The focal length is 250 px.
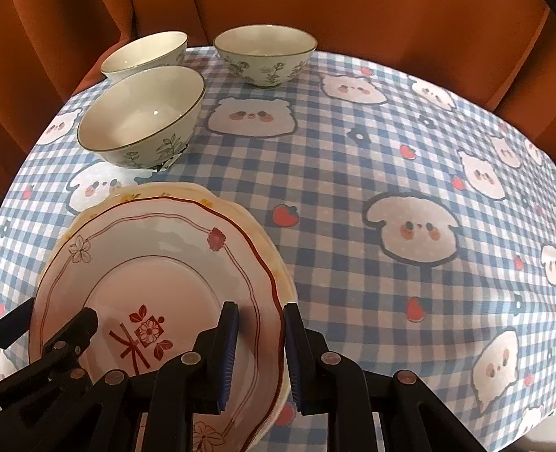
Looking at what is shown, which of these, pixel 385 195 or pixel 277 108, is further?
pixel 277 108

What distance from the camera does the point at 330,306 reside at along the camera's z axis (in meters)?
0.187

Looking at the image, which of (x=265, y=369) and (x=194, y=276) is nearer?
(x=265, y=369)

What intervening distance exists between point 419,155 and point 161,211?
0.295m

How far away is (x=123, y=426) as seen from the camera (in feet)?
0.138

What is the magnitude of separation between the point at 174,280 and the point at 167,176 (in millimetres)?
135

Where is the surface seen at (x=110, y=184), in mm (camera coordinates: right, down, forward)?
(-179, -49, 226)

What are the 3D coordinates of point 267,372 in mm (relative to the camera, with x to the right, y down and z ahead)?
(-4, 66, 100)

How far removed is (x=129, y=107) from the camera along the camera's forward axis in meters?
0.214

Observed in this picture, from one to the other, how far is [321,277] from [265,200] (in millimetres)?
84

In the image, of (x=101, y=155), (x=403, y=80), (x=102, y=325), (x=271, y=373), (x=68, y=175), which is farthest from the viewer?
(x=403, y=80)

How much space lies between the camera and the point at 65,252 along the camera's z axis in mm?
121

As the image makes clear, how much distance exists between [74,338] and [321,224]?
202 mm

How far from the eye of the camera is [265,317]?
110 mm

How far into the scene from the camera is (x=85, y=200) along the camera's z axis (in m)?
0.215

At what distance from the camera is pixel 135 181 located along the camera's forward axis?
0.227 metres

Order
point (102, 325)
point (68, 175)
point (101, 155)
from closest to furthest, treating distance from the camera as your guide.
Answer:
1. point (102, 325)
2. point (101, 155)
3. point (68, 175)

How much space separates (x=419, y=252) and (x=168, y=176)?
0.843ft

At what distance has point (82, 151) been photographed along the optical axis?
247 mm

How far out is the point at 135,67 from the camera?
219mm

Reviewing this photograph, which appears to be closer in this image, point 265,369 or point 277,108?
point 265,369

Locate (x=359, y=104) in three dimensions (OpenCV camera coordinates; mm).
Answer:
(114, -168, 307)

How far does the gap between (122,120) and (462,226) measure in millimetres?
393
